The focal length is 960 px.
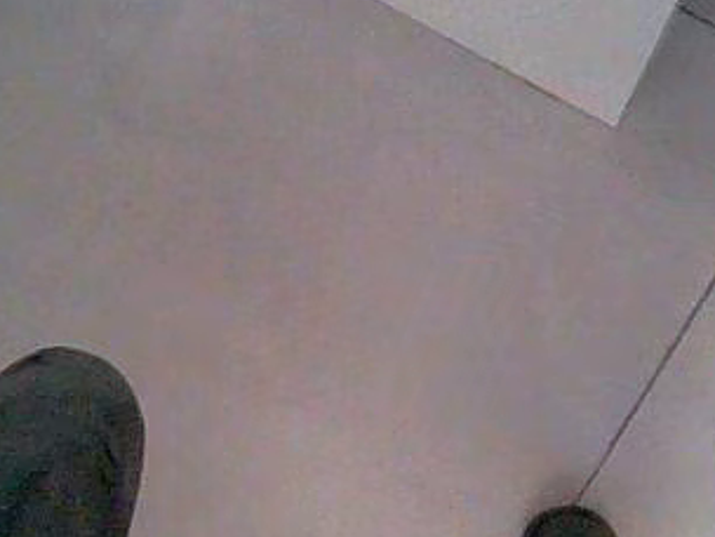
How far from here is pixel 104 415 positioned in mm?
90

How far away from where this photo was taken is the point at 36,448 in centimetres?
7.8

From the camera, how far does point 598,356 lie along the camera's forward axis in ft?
2.010

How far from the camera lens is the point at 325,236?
64.5cm

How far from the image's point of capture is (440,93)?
63.8cm

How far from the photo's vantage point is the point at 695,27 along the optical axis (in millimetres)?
617

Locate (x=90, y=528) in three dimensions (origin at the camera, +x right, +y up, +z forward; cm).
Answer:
(-2.4, -2.3, 8.3)

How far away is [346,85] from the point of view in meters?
0.650

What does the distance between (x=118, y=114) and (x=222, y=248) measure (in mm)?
120

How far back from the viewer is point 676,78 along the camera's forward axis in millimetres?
617

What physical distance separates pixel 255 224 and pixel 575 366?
233 millimetres

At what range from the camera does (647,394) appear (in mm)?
607

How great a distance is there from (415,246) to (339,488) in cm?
16.9

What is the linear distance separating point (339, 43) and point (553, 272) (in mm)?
207

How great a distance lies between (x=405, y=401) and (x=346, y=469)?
6.1 centimetres

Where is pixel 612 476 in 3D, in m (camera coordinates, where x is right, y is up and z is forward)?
(0.166, -0.135, 0.607)

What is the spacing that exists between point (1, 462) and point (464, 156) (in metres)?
0.573

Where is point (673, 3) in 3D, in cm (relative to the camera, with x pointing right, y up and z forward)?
(13.1, 10.8, 40.3)
